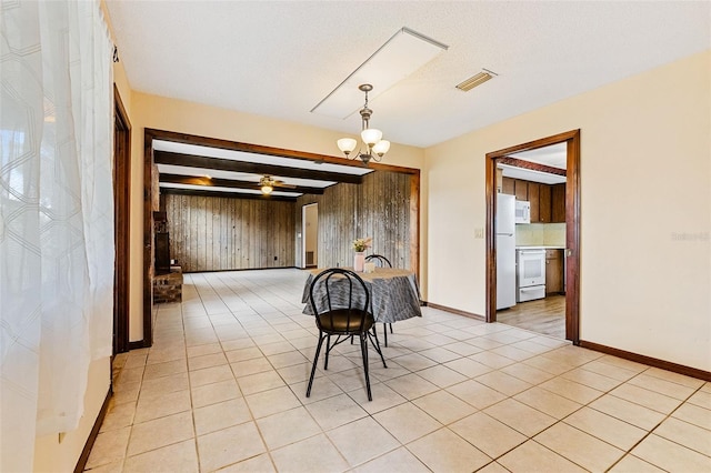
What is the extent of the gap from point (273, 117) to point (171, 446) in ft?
10.8

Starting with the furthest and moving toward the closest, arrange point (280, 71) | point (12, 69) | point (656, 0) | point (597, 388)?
point (280, 71) → point (597, 388) → point (656, 0) → point (12, 69)

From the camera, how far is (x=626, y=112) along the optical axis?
2863 mm

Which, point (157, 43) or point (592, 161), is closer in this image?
point (157, 43)

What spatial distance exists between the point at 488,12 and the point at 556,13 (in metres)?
0.43

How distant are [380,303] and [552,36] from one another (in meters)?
2.27

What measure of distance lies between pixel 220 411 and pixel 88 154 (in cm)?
161

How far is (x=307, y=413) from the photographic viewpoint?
6.50 ft

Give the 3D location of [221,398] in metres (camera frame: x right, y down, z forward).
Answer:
(-0.90, 1.09, 2.17)

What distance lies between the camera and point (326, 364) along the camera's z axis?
2.62 m

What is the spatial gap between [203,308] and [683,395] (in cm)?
525

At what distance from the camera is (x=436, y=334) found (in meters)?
3.56

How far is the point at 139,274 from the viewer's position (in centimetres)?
316

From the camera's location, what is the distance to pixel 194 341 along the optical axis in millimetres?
3328

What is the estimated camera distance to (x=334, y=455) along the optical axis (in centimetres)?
160

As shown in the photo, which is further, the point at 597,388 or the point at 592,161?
the point at 592,161

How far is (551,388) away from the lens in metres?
2.31

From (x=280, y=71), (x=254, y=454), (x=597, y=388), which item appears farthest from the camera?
(x=280, y=71)

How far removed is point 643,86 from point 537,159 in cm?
235

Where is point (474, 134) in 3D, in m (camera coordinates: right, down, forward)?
(1.58, -1.35, 4.27)

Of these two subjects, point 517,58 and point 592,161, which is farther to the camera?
point 592,161

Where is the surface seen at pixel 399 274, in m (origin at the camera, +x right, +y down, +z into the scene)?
(0.38, 0.33, 2.78)

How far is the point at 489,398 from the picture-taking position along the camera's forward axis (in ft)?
7.11
